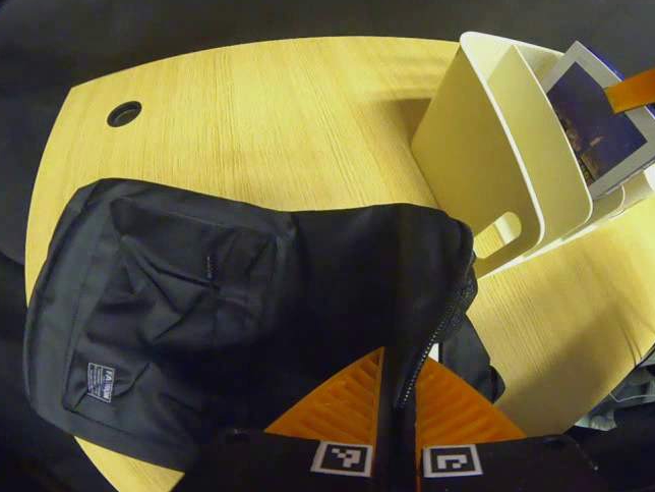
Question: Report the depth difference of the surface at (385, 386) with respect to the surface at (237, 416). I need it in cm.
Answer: -14.3

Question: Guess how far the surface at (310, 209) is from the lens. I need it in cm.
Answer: 35.3

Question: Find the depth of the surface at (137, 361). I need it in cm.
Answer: 24.3

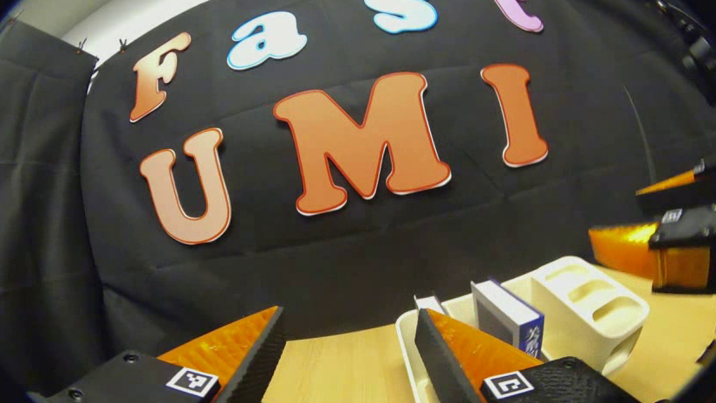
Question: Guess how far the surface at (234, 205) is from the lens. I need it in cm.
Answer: 65.8

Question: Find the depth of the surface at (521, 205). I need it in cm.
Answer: 64.9

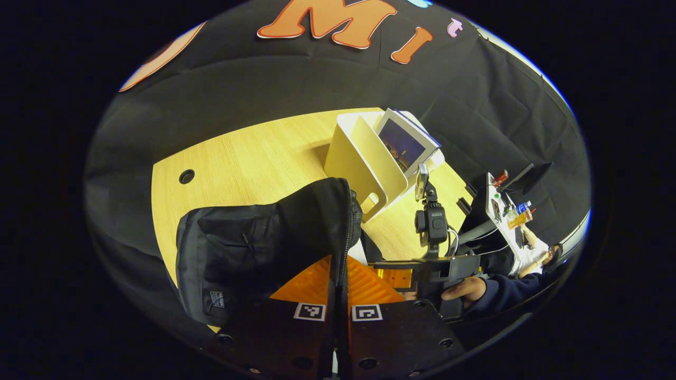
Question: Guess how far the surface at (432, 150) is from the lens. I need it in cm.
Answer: 31.9

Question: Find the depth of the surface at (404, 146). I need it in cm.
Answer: 37.4

